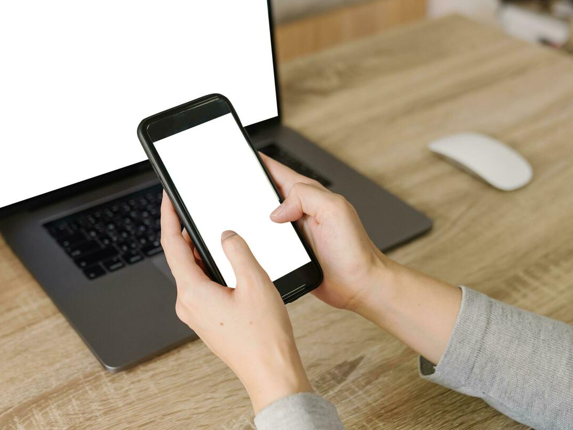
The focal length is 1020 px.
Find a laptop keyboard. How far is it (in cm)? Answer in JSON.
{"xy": [127, 227], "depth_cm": 82.9}
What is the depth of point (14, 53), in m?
0.799
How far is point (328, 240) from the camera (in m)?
0.716
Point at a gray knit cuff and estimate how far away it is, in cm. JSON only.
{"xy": [461, 343], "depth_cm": 69.1}
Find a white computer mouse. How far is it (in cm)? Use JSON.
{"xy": [485, 159], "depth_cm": 90.5}
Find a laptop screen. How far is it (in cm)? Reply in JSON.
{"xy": [108, 53], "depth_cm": 84.3}
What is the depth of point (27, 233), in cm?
83.0
